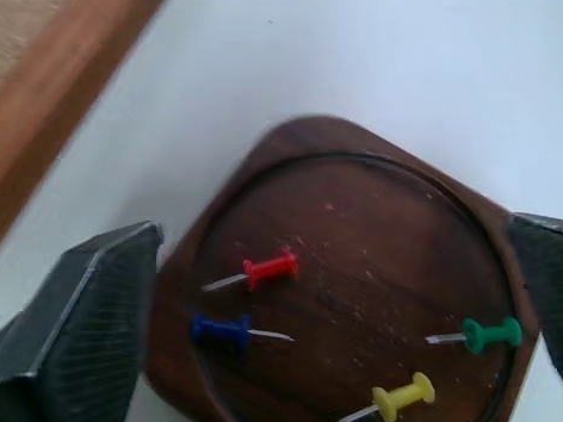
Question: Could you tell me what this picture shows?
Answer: Red, blue, green and yellow push pins lie on a dark brown wooden tray on a white surface, with dark gripper fingers at either side.

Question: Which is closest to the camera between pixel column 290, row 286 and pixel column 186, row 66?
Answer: pixel column 290, row 286

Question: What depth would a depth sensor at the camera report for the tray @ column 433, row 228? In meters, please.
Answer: 0.145 metres

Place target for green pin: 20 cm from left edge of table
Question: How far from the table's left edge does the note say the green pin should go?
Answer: 20 cm

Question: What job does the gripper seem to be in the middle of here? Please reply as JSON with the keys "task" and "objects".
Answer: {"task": "picking up or sorting small items", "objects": ["push pins", "wooden tray"]}

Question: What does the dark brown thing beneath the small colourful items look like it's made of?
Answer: Dark wood

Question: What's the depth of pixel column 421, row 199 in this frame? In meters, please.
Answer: 0.148 metres

